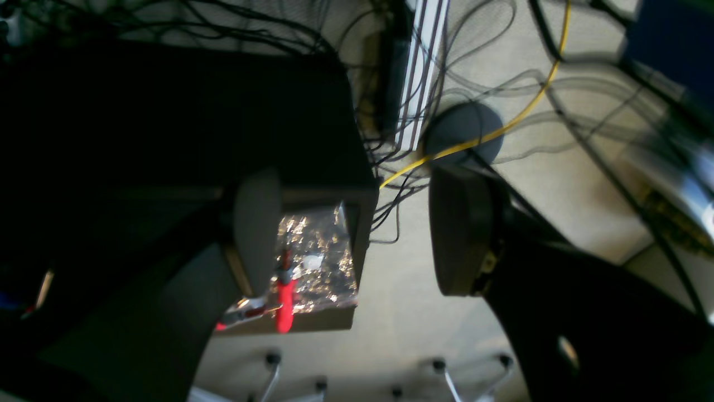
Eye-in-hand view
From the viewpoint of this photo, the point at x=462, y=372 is 132 cm away.
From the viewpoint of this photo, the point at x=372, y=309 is 105 cm away.
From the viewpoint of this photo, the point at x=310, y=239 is 28 cm away.
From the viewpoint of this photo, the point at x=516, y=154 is 82 cm away.
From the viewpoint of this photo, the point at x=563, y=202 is 92 cm away.
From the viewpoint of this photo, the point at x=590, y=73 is 71 cm away.
